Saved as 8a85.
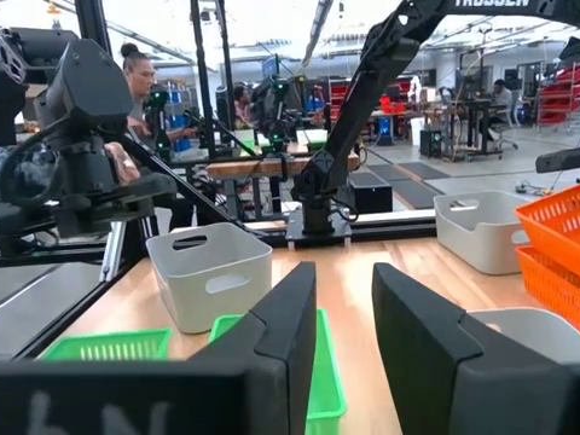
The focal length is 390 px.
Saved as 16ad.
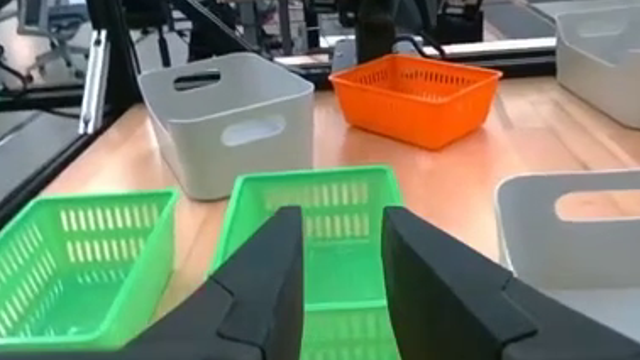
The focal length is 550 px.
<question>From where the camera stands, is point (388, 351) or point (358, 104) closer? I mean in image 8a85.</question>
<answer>Point (388, 351).</answer>
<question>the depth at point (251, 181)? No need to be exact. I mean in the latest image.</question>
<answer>40 cm.</answer>
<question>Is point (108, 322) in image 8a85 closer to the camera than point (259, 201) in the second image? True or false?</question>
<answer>False.</answer>
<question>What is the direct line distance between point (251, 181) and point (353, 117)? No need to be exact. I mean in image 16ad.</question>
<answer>24 cm.</answer>
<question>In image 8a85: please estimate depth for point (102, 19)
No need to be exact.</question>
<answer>68 cm.</answer>
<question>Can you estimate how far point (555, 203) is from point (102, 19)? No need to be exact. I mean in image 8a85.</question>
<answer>76 cm.</answer>
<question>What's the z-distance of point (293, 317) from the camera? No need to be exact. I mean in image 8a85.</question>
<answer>7 cm.</answer>
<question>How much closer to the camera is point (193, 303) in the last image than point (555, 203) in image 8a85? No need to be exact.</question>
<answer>42 cm.</answer>
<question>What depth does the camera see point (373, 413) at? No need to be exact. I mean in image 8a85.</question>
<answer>33 cm.</answer>
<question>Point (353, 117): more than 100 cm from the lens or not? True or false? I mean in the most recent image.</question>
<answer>False.</answer>
